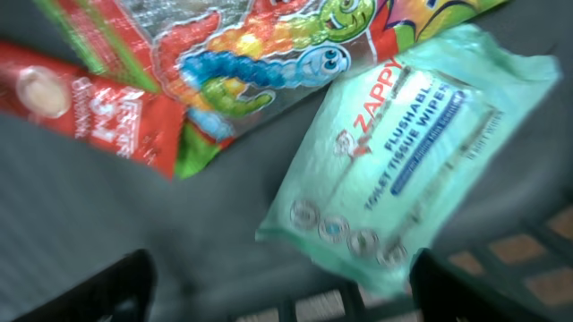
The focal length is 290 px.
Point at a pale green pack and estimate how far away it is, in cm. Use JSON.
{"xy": [416, 120], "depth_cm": 11.6}
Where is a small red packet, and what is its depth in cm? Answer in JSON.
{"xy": [102, 112], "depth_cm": 11.1}
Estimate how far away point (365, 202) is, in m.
0.129
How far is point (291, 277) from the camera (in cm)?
16.5
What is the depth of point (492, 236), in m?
0.151
